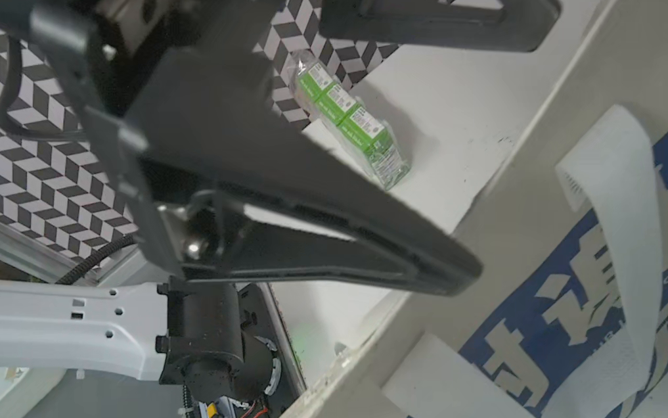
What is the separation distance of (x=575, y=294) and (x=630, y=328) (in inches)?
2.20

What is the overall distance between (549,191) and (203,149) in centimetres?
12.6

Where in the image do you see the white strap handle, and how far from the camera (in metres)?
(639, 273), 0.204 metres

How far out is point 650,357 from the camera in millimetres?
260

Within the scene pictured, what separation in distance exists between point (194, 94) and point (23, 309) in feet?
0.927

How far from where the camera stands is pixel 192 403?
43.8cm

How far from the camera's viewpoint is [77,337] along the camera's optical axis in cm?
28.8

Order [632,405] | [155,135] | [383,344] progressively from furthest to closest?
[632,405] > [383,344] > [155,135]

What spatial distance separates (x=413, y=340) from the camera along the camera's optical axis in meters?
0.151

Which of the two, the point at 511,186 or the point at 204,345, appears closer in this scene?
the point at 511,186

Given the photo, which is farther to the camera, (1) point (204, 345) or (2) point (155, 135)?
(1) point (204, 345)

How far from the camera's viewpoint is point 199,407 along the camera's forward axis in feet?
1.422

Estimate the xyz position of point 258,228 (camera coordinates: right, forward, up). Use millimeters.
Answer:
(-22, 126, -6)

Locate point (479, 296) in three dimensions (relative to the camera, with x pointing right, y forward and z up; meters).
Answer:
(0.049, 0.166, -0.030)

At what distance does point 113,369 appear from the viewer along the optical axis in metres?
0.311

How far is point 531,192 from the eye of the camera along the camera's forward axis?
0.162m

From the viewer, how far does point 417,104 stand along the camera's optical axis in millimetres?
542

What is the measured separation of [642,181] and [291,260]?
130 millimetres
